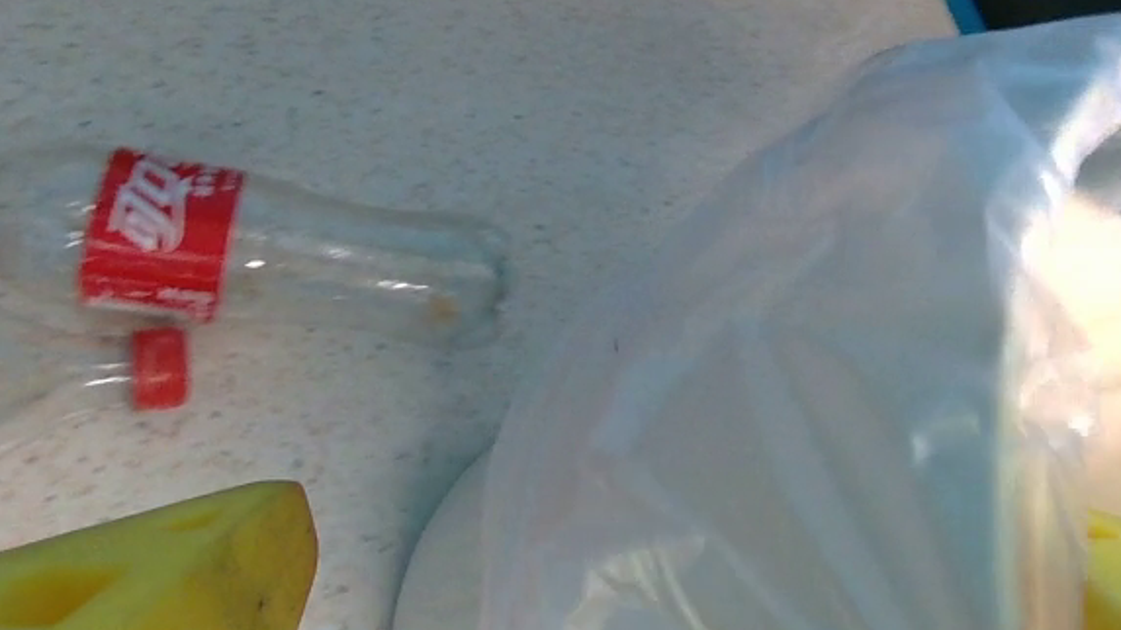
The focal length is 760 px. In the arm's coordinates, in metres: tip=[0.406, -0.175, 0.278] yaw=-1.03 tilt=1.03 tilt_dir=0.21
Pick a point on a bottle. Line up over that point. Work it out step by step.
Bottle: at (249, 251)
Going straight down, the gripper lands at: (308, 596)
Gap right in the image ≈ -0.051 m
Gap up in the image ≈ 0.117 m
Image right, in the arm's axes = (cos(yaw), sin(yaw)) = (cos(-1.03), sin(-1.03)) = (0.515, -0.857)
Image up, in the arm's axes = (-sin(yaw), cos(yaw)) = (0.857, 0.515)
Move = gap right × image right + gap up × image up = -0.051 × (0.515, -0.857) + 0.117 × (0.857, 0.515) = (0.074, 0.104) m
New position = tip + move = (0.406, -0.175) + (0.074, 0.104) = (0.480, -0.071) m
Distance to move = √(0.074² + 0.104²) = 0.128 m
Lined up before the move (within 0.02 m)? 0.128 ≥ 0.02, so no
